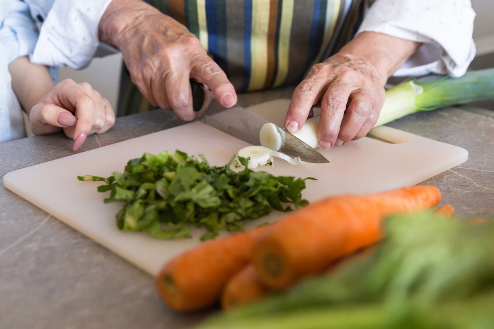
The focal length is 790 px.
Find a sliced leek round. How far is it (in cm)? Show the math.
Location: (256, 156)
Edges: (236, 153), (272, 158)
Apparent span = sqrt((272 - 236)**2 + (158 - 153)**2) = 36 px
Physical span ~ 3.7 cm
Distance from the camera = focal length * physical span / apparent span = 790 * 3.7 / 36 = 81.2 cm
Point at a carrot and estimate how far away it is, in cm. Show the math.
Location: (331, 232)
Edges: (255, 265), (434, 187)
Apparent span = sqrt((434 - 255)**2 + (265 - 187)**2) = 195 px
Physical span ~ 14.2 cm
Distance from the camera = focal length * physical span / apparent span = 790 * 14.2 / 195 = 57.5 cm
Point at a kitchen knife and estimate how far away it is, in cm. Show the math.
Location: (245, 125)
Edges: (192, 99), (327, 162)
Apparent span = sqrt((327 - 192)**2 + (162 - 99)**2) = 149 px
Physical span ~ 16.5 cm
Distance from the camera = focal length * physical span / apparent span = 790 * 16.5 / 149 = 87.5 cm
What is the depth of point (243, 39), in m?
1.01
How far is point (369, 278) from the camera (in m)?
0.50
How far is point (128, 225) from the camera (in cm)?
66.5
